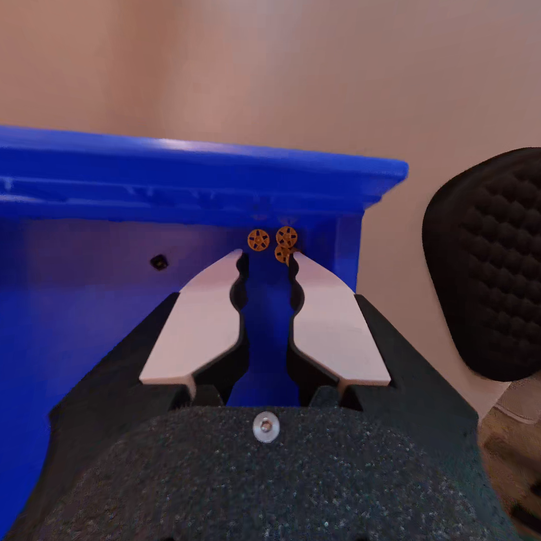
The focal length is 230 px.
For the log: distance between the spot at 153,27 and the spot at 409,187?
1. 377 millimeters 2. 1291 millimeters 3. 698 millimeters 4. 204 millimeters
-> 4
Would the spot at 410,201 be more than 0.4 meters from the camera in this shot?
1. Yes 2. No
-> 2
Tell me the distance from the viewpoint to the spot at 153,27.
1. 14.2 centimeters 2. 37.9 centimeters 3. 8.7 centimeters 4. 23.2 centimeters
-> 1
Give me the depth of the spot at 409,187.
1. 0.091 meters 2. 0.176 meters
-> 2
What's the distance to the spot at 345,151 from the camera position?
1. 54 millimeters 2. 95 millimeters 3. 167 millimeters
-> 3
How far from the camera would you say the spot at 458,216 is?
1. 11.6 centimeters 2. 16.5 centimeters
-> 2
